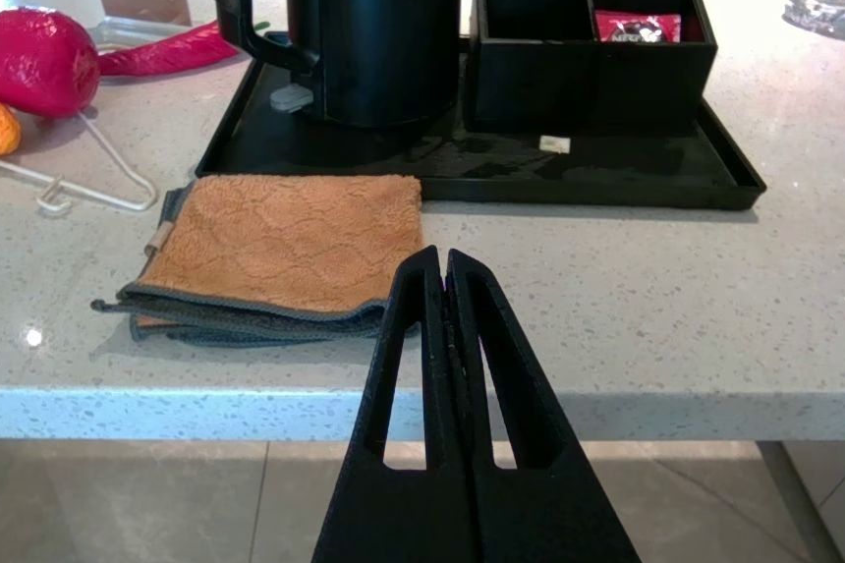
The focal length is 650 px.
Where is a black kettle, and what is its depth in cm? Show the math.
Position in the image: (367, 57)
Edges: (223, 35), (458, 35)
Span in pixels = 458 - 223 = 235 px
True span ≈ 16.6 cm
Depth = focal length × true span / span in pixels = 650 × 16.6 / 235 = 45.9 cm
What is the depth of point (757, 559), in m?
1.153
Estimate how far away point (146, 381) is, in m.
0.297
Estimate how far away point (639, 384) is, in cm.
30.0
